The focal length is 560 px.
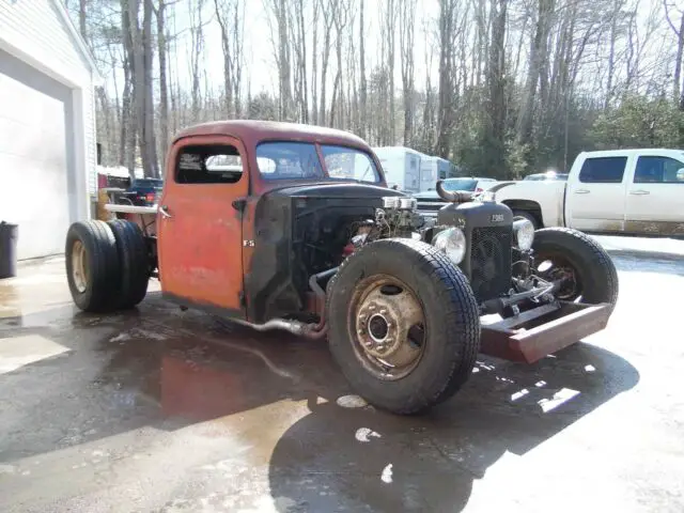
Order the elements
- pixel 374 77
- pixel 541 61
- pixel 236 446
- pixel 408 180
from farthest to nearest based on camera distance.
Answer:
pixel 374 77
pixel 541 61
pixel 408 180
pixel 236 446

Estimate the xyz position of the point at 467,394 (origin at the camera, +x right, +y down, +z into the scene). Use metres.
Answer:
(0.81, 0.89, 3.63)

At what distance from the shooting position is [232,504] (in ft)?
7.82

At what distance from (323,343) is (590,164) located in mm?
9026

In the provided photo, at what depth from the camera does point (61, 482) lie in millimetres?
2564

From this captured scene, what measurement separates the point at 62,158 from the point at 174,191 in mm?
8081

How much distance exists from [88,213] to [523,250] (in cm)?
1063

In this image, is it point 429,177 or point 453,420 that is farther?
point 429,177

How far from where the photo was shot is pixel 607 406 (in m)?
3.44

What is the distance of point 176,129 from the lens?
4072 cm

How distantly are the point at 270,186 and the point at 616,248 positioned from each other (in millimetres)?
10326

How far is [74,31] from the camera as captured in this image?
12047 mm

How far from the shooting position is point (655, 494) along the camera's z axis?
2453 millimetres

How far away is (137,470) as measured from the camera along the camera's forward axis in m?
2.68

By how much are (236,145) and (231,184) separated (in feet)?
1.10

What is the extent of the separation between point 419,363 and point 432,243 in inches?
38.5

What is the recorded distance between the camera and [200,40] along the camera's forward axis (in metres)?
36.8

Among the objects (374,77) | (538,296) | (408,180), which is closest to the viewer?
(538,296)

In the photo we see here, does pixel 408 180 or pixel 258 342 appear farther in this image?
pixel 408 180

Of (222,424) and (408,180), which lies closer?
(222,424)

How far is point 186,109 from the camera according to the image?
43562 millimetres

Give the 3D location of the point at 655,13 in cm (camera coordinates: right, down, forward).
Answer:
(1925, -1492, 3462)

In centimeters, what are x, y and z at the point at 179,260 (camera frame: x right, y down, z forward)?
(-142, 3, 492)
